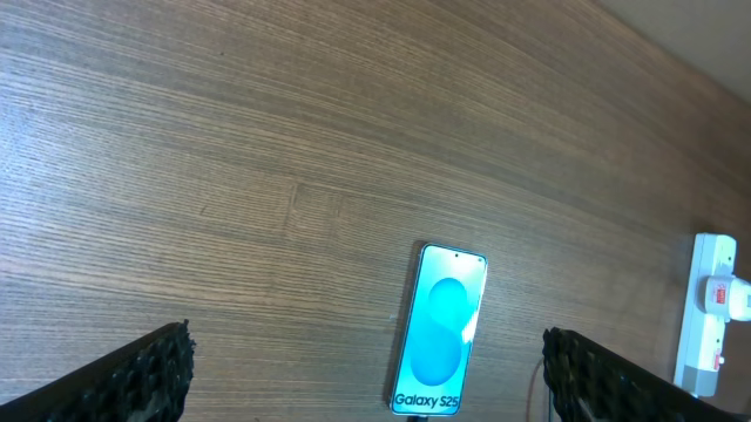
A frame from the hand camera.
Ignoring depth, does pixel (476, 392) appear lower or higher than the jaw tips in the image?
lower

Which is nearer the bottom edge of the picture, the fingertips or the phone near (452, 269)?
the fingertips

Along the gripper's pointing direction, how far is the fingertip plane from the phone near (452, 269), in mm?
212

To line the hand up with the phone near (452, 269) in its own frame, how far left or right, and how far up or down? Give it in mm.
right by 68, then down by 122

